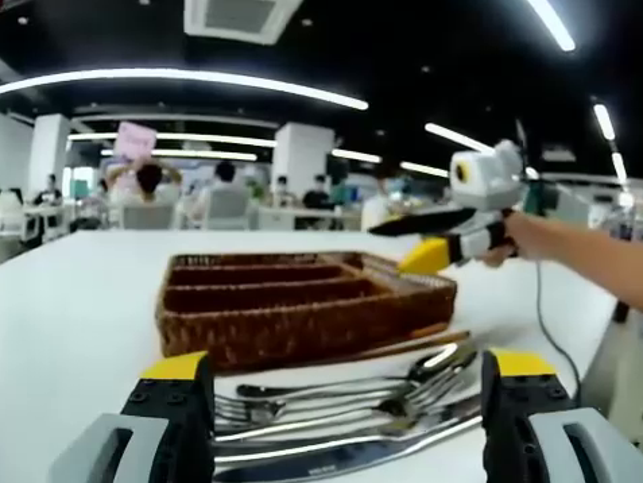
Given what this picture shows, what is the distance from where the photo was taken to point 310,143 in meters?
4.330

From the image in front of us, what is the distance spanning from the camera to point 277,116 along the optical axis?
14.588 ft

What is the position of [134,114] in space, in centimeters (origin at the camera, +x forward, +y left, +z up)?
(377.5, 324.8, 214.6)

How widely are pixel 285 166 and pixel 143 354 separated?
167.65 inches

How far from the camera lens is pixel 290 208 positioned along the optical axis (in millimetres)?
3255

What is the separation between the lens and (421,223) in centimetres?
34.9

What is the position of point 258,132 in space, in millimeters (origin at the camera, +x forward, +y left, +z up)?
(4757, 1142, 1921)

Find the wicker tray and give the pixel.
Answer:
(294,301)

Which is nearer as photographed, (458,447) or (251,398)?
(458,447)

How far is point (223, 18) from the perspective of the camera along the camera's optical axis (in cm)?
183.2

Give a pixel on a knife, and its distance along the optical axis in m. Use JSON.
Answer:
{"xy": [321, 453], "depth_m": 0.132}

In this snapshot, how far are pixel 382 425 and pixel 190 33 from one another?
10.316 ft

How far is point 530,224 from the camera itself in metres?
0.247

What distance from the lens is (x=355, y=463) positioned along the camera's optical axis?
0.408 feet

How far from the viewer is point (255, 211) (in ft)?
9.111

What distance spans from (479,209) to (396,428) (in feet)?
0.782

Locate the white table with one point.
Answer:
(38, 335)

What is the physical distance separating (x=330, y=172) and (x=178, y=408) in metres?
4.266

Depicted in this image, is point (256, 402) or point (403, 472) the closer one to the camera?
point (403, 472)

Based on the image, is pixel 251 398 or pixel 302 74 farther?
pixel 302 74
